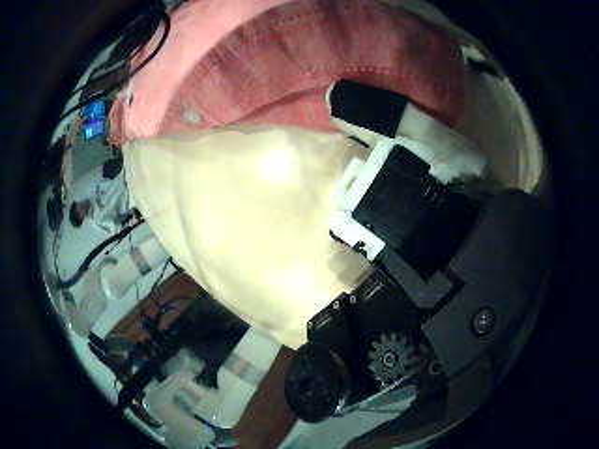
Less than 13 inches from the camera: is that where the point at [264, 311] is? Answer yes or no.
Yes.
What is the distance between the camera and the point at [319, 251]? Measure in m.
0.095 meters.
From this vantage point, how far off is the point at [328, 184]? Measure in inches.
2.9 inches.
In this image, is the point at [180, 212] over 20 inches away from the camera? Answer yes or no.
No.
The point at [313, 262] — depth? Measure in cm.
10.2 centimeters.
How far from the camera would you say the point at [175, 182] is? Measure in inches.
5.4 inches.
